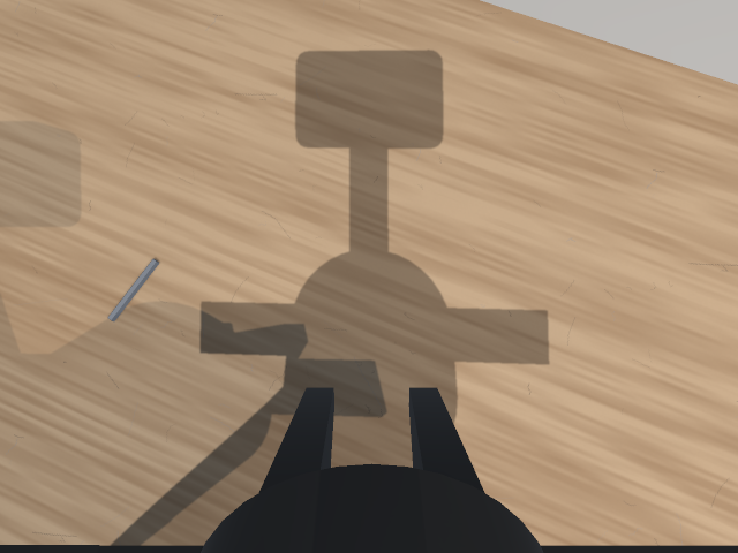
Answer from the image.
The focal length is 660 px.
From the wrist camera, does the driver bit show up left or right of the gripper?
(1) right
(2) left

2

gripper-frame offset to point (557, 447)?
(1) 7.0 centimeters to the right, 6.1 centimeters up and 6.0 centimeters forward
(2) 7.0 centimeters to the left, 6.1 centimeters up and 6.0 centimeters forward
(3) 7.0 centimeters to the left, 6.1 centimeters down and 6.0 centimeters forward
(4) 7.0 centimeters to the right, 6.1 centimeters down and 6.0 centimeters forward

4

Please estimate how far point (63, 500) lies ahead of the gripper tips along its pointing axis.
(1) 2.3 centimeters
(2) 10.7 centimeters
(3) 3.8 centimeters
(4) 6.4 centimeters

4

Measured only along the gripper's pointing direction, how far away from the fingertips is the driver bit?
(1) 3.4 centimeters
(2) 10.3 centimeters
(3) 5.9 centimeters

2

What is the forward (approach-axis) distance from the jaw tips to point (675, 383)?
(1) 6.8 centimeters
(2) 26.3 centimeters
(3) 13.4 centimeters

1

